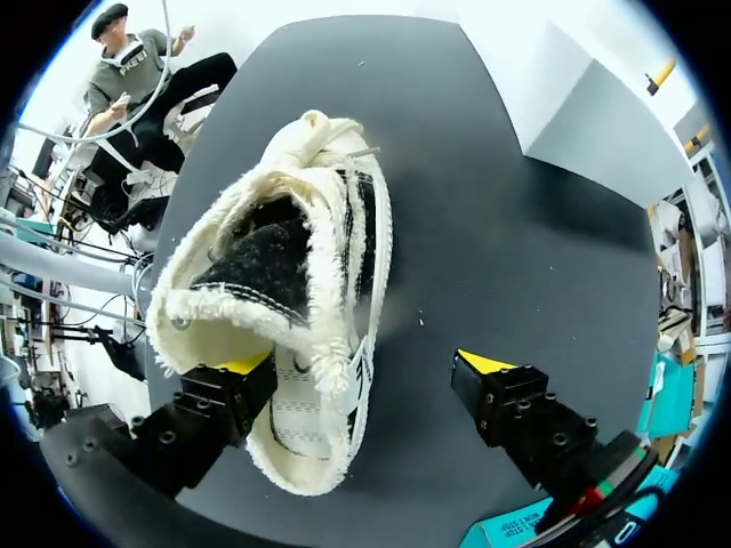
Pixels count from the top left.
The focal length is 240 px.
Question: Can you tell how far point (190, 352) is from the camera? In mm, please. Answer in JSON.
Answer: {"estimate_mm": 87}

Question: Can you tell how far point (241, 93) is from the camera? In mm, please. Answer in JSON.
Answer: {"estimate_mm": 226}

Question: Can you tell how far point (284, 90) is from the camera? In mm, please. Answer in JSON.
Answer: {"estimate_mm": 218}

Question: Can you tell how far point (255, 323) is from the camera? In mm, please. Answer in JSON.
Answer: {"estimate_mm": 72}

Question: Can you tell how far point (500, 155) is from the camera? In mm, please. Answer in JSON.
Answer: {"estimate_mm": 187}

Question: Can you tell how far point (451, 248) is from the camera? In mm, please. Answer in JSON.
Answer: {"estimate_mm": 174}

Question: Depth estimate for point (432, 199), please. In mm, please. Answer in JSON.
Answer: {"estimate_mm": 181}

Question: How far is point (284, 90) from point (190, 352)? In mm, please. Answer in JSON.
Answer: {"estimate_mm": 290}

